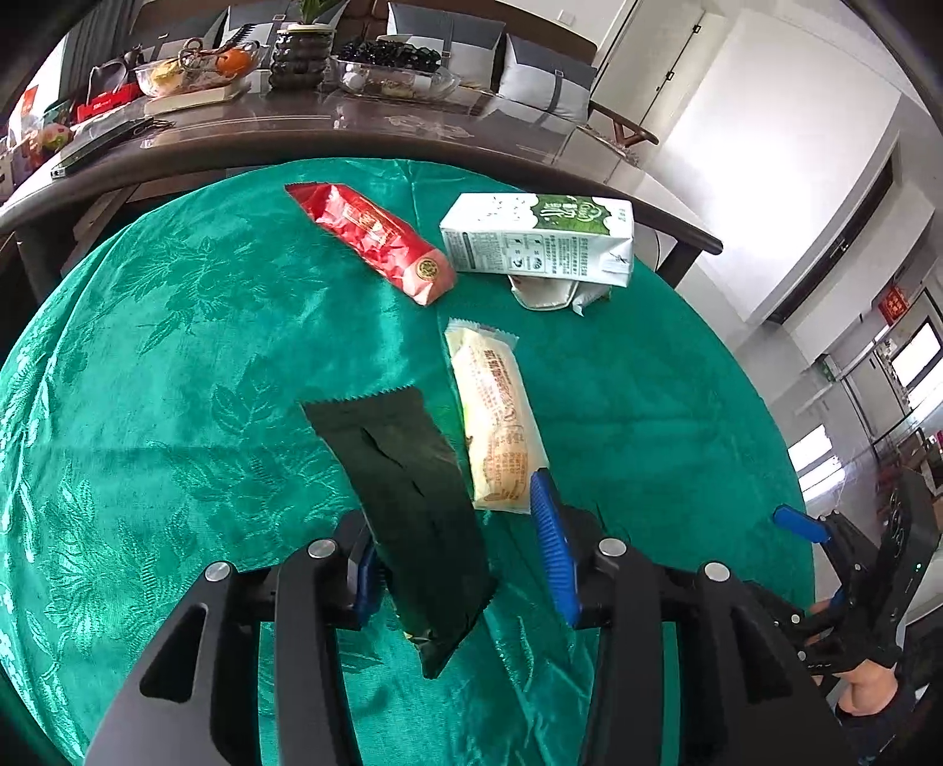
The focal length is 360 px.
Is the pale yellow wrapper at <498, 425> narrower than a width of 4.6 centimetres? Answer: yes
The milk carton at <540, 242> is the target. Which way does the red wrapper at <372, 236> have to move in the image to reach it, right or left? Answer: right
The milk carton at <540, 242> won't move. To reach it, does the dark green wrapper at <407, 501> go up or down in the image? Answer: up
With respect to the camera, is the pale yellow wrapper at <498, 425> moved farther or closer when it's brought to the dark green wrapper at <407, 501>? Answer: closer
If the milk carton at <540, 242> were slid to the pale yellow wrapper at <498, 425>, which way would it move in the image, down or up? Answer: down
To land on the red wrapper at <372, 236>, should the pale yellow wrapper at <498, 425> move up or down on screen? Answer: up
